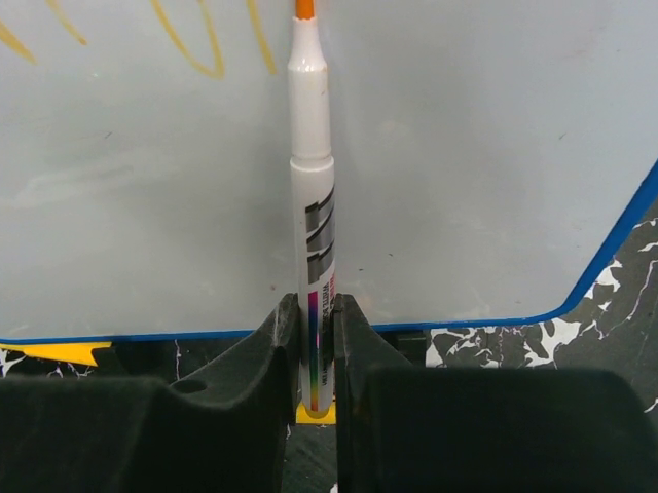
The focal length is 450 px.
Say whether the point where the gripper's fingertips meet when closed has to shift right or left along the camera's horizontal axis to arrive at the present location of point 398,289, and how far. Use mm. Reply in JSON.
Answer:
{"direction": "right", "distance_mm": 31}

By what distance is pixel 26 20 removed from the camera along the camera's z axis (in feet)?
0.285

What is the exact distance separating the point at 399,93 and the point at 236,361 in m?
0.066

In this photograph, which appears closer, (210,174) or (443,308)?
(210,174)

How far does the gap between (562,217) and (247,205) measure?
0.095m

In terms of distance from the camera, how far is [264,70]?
9.4 centimetres

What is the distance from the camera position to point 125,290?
0.599 feet

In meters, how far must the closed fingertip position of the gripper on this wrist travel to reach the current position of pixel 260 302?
0.048

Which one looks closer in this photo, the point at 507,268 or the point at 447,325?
the point at 507,268

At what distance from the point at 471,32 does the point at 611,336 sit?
7.73 inches

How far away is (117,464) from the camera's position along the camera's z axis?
0.098 ft

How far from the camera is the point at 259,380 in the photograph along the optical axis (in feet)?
0.246

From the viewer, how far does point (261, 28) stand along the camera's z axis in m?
0.086

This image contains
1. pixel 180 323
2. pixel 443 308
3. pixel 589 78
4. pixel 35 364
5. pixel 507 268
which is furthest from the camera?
pixel 35 364

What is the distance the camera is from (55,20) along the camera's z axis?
0.284 ft

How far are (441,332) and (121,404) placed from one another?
0.704ft

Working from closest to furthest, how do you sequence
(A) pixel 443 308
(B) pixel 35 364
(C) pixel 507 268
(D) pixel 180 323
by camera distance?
(C) pixel 507 268
(A) pixel 443 308
(D) pixel 180 323
(B) pixel 35 364

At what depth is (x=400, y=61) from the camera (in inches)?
3.57

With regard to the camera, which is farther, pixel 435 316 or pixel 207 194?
pixel 435 316

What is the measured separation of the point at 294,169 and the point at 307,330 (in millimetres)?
47

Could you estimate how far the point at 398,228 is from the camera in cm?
14.0

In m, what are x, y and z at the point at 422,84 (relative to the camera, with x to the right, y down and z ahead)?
(0.020, -0.035, 0.095)

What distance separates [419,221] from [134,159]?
0.083 metres

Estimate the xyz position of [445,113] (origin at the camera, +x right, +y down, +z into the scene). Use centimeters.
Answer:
(2.7, -3.1, 10.2)

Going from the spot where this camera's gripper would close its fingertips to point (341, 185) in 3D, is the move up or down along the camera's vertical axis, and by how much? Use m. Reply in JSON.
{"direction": "up", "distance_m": 0.036}

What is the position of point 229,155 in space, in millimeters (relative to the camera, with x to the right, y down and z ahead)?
(-26, -24, 116)

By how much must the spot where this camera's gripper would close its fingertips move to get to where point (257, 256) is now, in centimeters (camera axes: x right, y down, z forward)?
(-2.1, -1.6, 0.9)
